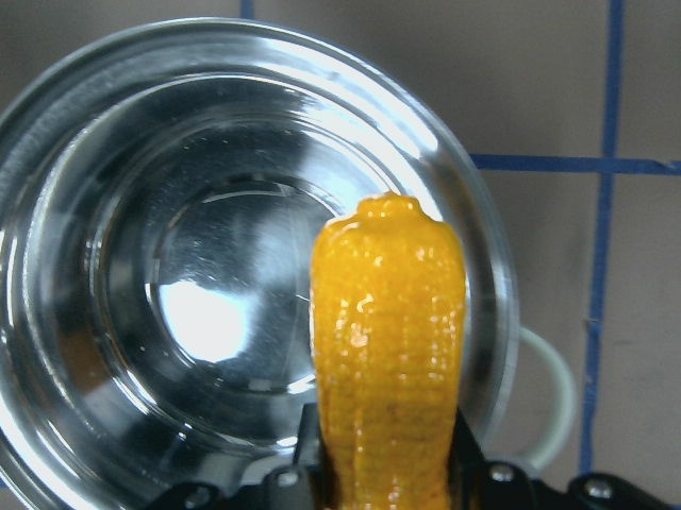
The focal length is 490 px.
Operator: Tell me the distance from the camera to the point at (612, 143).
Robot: Approximately 32.2 cm.
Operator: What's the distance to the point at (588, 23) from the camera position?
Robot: Looks like 31.6 cm.
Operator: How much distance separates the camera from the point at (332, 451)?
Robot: The depth is 13.6 cm.
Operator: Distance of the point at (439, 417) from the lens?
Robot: Depth: 13.3 cm.
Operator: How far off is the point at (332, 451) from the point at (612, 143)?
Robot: My estimate is 28.7 cm.
